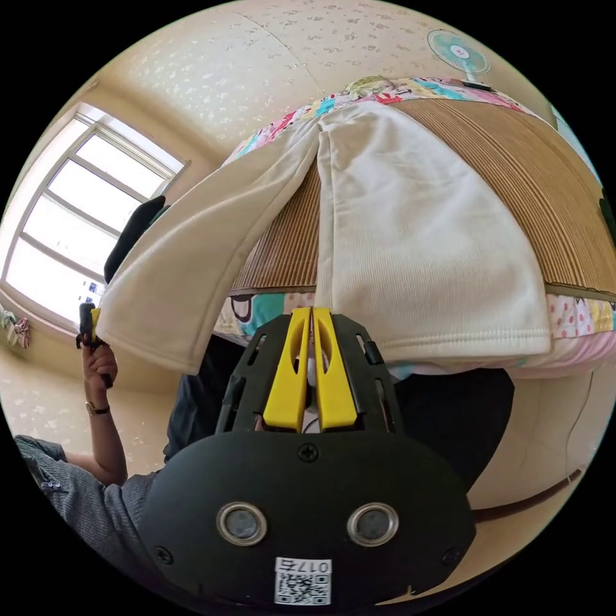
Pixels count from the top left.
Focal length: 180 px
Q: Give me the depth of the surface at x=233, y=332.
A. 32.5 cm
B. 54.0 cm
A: A.
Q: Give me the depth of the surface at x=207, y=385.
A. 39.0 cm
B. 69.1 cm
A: A.
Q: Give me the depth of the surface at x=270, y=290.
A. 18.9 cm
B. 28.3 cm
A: B.
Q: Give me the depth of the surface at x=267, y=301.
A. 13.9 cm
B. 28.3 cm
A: B.
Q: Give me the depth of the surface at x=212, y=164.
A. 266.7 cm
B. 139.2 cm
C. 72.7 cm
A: B.
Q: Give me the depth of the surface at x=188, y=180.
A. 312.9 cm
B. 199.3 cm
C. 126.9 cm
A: C.
